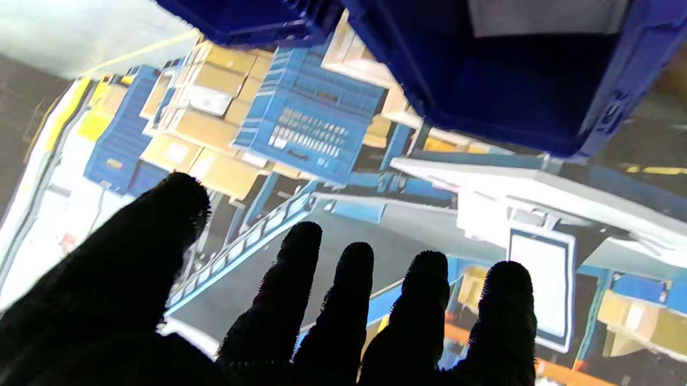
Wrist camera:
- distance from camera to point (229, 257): 43.3 centimetres.
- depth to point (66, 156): 50.8 centimetres.
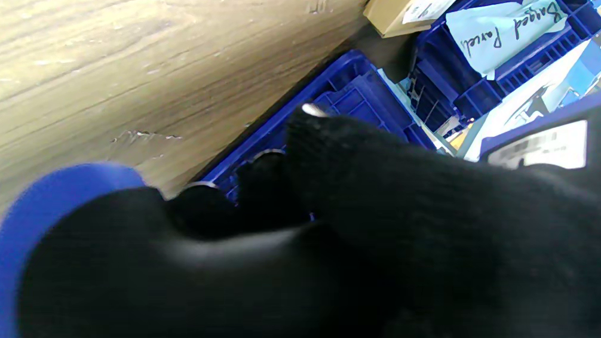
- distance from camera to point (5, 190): 22.2 centimetres.
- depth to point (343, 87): 31.7 centimetres.
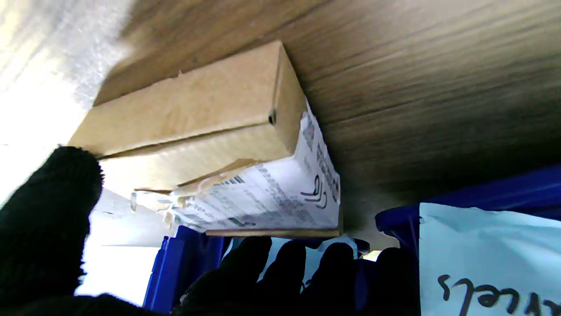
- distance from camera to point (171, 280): 17.2 centimetres.
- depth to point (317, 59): 7.9 centimetres.
